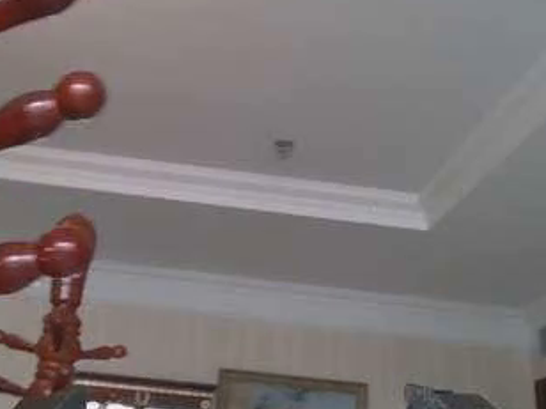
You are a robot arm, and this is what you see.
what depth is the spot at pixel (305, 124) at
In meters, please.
2.64 meters

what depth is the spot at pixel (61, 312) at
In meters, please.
1.28 meters

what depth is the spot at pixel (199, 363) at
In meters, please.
3.67 meters

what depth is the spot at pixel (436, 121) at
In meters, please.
2.58 meters

